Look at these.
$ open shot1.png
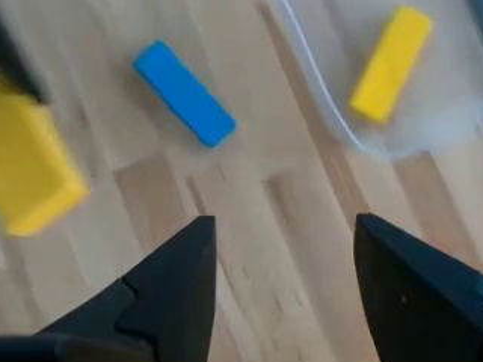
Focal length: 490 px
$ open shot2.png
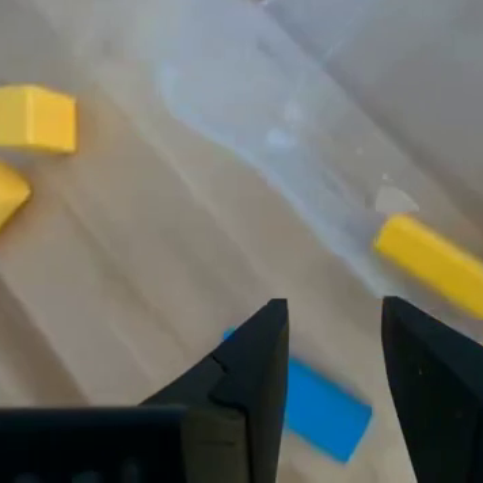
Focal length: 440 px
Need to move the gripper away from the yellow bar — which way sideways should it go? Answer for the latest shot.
left
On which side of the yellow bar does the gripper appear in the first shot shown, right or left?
left
